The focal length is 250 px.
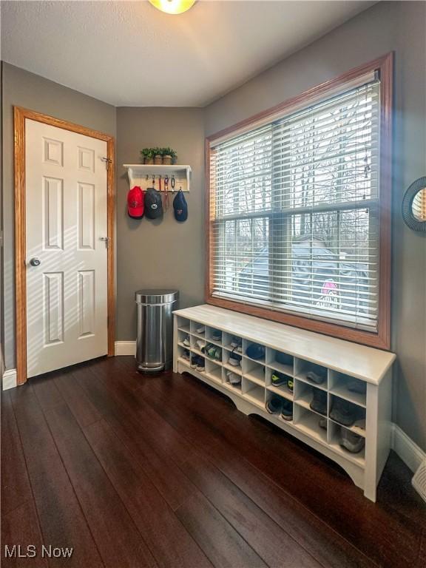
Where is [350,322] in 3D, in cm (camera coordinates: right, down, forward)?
(87, 24, 162)

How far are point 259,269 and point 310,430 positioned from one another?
1.22 m

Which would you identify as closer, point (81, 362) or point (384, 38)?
point (384, 38)

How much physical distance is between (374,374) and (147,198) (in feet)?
7.39

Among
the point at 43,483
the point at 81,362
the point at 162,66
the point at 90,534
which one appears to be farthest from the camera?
the point at 81,362

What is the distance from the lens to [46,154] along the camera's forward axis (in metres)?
2.15

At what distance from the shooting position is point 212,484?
1.22 metres

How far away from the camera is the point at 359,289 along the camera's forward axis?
159cm

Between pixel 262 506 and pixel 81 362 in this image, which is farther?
pixel 81 362

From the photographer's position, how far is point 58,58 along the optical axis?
1.88m

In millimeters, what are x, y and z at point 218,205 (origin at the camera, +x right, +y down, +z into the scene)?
(55, -767, 2496)

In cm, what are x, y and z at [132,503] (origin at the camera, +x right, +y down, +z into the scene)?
(-35, 97, 112)

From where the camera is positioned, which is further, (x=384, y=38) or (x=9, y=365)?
(x=9, y=365)

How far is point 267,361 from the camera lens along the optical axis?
1.63 meters

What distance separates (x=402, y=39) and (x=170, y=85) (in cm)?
166

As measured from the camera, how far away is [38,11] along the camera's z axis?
1504 mm

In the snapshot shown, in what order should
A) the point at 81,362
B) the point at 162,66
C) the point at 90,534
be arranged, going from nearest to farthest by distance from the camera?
the point at 90,534 → the point at 162,66 → the point at 81,362

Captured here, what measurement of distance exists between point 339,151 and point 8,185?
243 cm

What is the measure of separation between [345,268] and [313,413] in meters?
0.93

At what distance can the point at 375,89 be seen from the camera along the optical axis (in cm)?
147

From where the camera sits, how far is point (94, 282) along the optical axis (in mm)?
2510

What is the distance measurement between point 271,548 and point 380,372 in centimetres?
85

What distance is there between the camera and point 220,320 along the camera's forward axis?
2.04m
